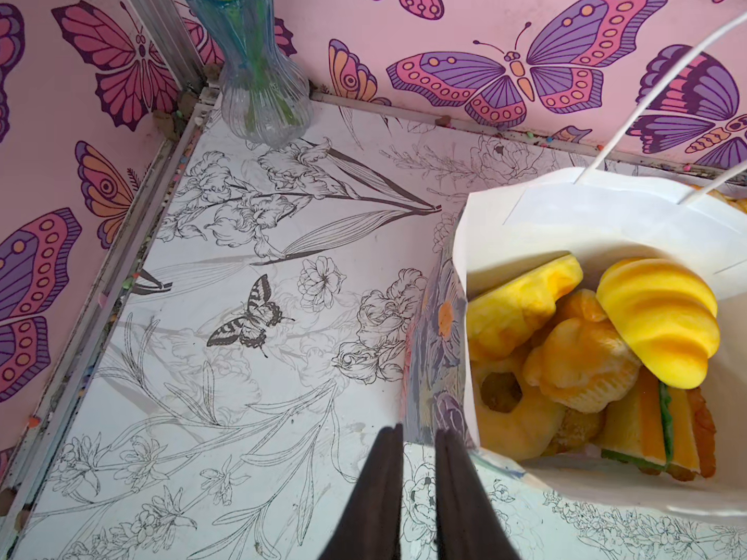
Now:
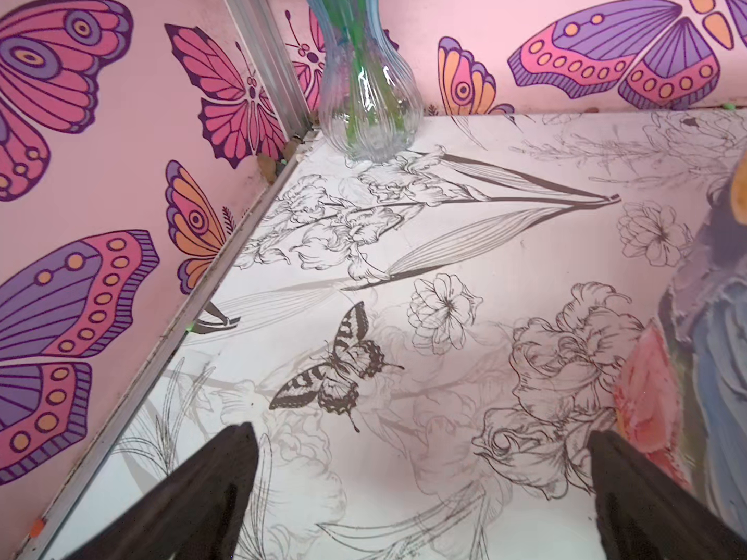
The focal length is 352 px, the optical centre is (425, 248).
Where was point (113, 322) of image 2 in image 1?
[54, 283]
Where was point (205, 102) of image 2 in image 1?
[99, 76]
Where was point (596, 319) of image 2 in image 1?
[408, 292]
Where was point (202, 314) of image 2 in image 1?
[137, 279]
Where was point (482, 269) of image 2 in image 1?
[348, 254]
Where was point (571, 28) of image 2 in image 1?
[433, 61]
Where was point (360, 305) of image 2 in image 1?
[264, 277]
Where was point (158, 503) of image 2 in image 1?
on the gripper
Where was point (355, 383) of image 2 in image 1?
[264, 329]
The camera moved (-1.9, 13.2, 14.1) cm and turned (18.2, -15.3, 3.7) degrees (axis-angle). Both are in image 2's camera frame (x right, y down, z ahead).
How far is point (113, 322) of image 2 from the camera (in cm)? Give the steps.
Match in image 1: (54, 283)
Lens distortion: small
Corrected for the turn = (54, 283) rotated by (-18.2, 15.3, -3.7) degrees = (197, 403)
Parallax in x = 197 - 113 = 84 px
Pixels from centre = 197 - 425 = -228 px
Depth = (focal length * move right - pixels from centre * move ahead) / parallax = (352 * (-1.9) - (-228) * 14.1) / 84 = (-668.8 - (-3214.8)) / 84 = 2546 / 84 = 30.3 cm
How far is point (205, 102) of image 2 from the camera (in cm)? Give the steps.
Match in image 1: (99, 76)
Lens distortion: small, but non-square pixels can throw off triangulation
Estimated depth: about 37.8 cm
